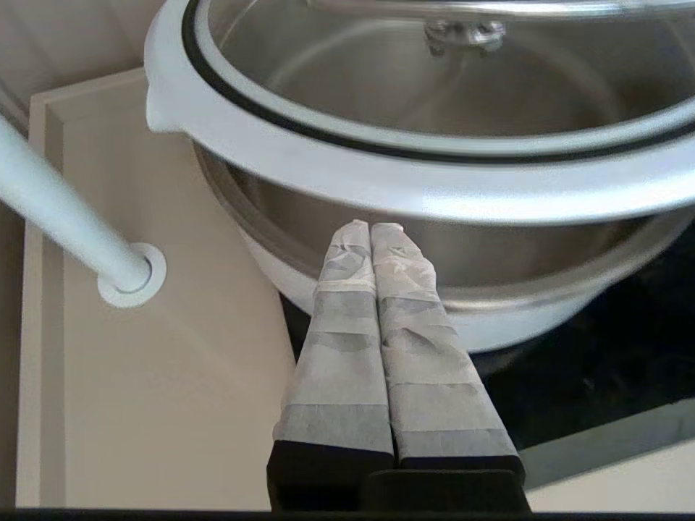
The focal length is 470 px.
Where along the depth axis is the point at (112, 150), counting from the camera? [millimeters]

Roughly 448 millimeters

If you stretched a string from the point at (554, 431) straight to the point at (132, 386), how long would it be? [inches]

Roughly 12.4 inches

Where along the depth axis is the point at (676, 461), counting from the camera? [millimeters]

Roughly 325 millimeters

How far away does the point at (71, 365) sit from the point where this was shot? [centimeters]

Roughly 35.6 centimeters

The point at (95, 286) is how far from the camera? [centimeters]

Roughly 38.4 centimeters

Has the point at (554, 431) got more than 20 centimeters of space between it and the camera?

Yes

